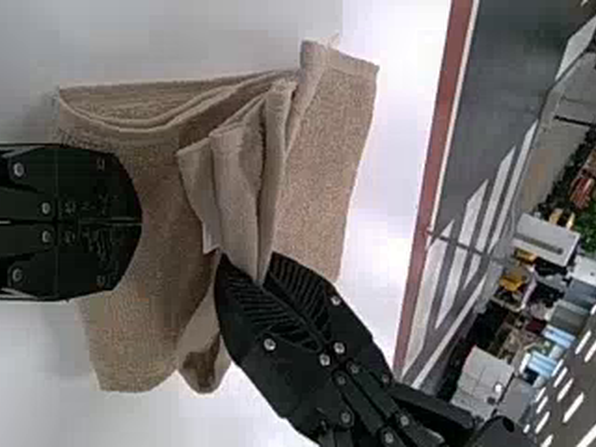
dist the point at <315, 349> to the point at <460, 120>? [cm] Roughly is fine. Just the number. 343
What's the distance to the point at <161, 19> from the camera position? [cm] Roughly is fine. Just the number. 19
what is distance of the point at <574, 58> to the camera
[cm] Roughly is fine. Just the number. 601
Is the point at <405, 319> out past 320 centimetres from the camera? yes
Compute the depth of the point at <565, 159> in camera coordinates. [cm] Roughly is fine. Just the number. 851
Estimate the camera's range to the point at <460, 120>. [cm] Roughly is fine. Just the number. 326
